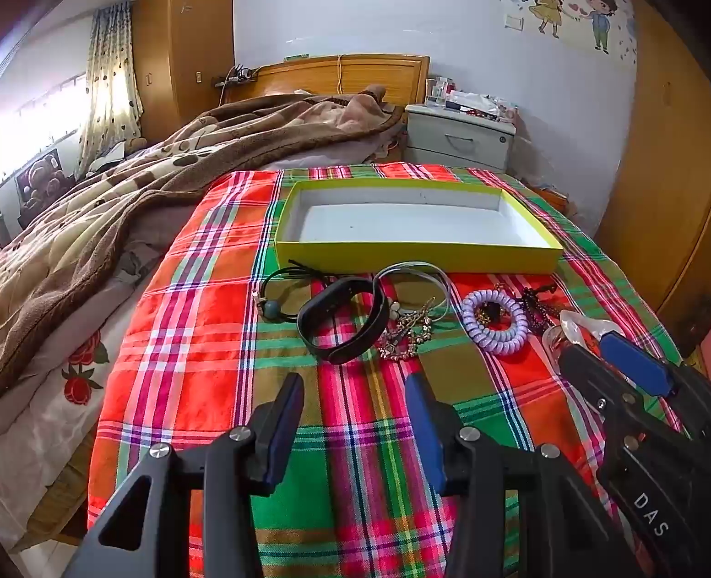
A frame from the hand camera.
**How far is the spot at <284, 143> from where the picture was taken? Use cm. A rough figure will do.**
It's about 62 centimeters away.

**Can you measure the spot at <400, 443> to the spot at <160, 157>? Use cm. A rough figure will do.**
Best guess: 119 centimeters.

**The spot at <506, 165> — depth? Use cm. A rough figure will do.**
Somewhere near 83 centimeters.

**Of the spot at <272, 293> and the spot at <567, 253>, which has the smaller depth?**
I'd say the spot at <272, 293>.

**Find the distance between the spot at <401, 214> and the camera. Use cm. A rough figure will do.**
That's 32 centimeters.

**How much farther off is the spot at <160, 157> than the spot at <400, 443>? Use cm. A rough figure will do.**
Just about 67 centimeters.

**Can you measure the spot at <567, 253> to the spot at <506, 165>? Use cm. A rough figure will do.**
I get 74 centimeters.

